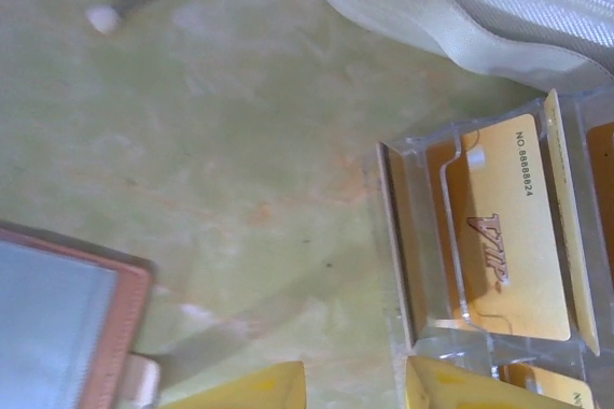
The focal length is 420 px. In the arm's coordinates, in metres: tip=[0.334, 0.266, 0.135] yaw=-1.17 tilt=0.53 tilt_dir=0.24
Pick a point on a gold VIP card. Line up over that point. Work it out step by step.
Gold VIP card: at (497, 197)
Spot straight below the gripper: (332, 306)
Gap right in the picture ≈ 0.066 m
Gap up in the picture ≈ 0.049 m
Picture right, in the arm's axes = (cos(yaw), sin(yaw)) = (cos(-1.17), sin(-1.17)) = (0.390, -0.921)
Picture up, in the arm's axes = (-sin(yaw), cos(yaw)) = (0.921, 0.390)
Move = gap right × picture right + gap up × picture up = 0.066 × (0.390, -0.921) + 0.049 × (0.921, 0.390) = (0.071, -0.042) m
Target = tip + move = (0.334, 0.266) + (0.071, -0.042) = (0.405, 0.224) m
Distance to move = √(0.071² + (-0.042)²) = 0.082 m
Already lined up (within 0.02 m)? 0.082 ≥ 0.02, so no
